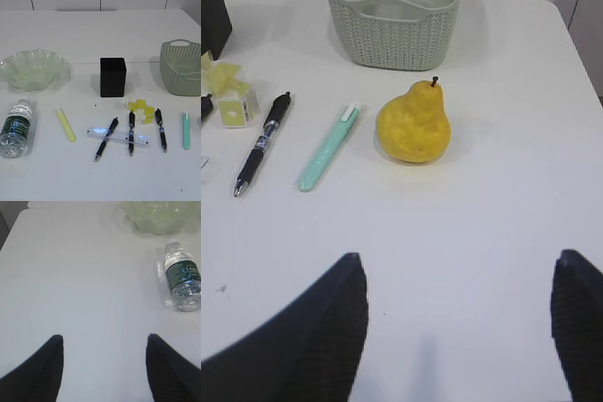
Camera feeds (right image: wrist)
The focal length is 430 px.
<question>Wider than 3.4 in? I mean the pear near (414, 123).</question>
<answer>No</answer>
